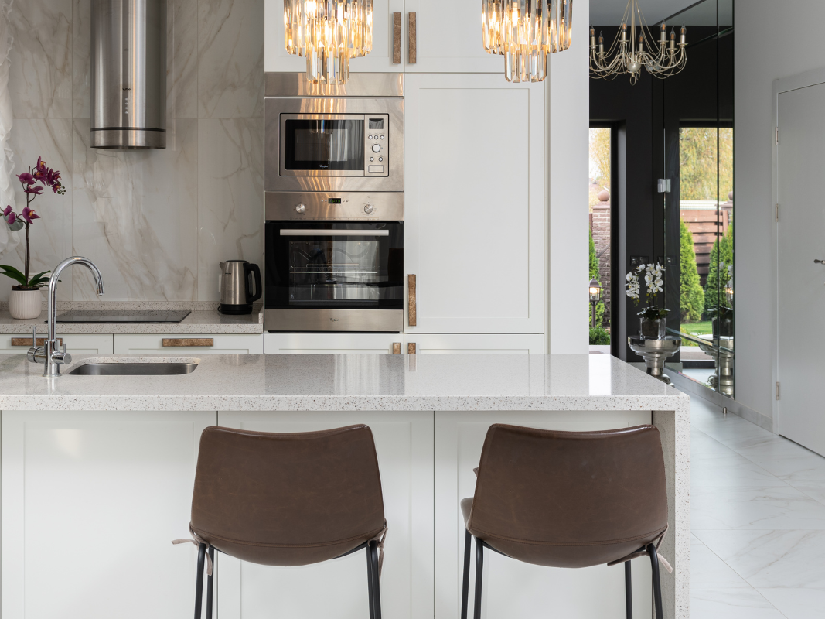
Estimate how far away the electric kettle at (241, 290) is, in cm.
402.0
